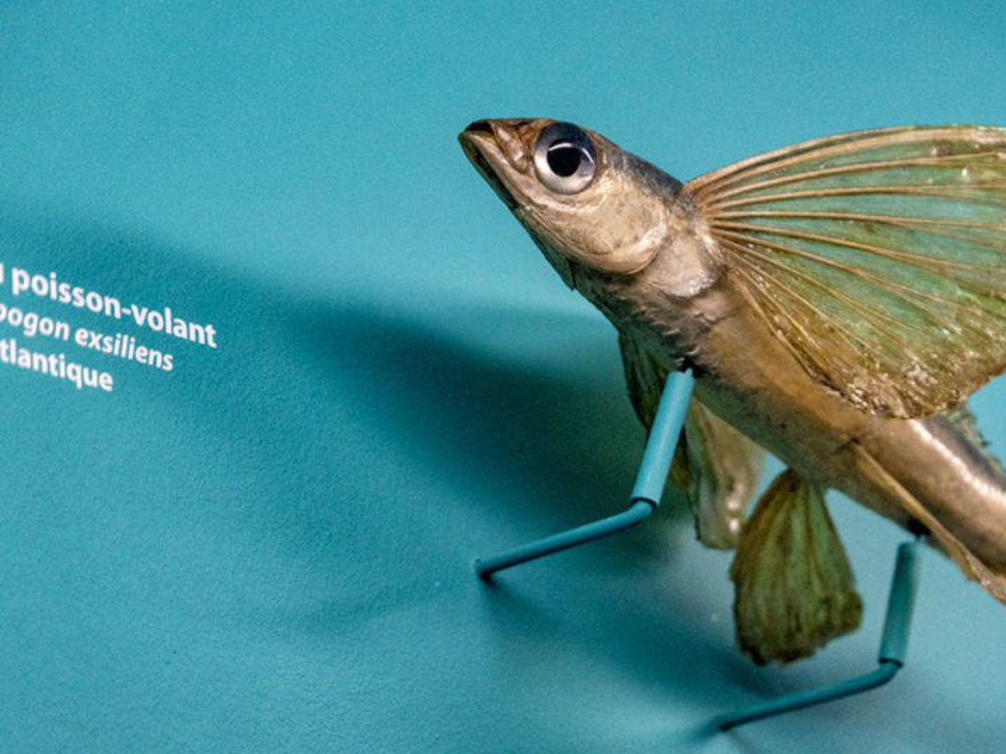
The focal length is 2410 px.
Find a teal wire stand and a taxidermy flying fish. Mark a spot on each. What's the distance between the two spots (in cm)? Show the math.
Teal wire stand: pixel (641, 487), depth: about 55.3 cm
Taxidermy flying fish: pixel (832, 349), depth: about 55.5 cm
Gap across the image: about 5.4 cm
Depth gap = 55.5 - 55.3 = 0.2 cm
Distance = sqrt(gap across the image^2 + depth gap^2) = sqrt(5.4^2 + 0.2^2) = 5.4 cm
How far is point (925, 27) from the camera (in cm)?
73.3
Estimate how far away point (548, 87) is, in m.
0.643
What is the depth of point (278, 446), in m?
0.560
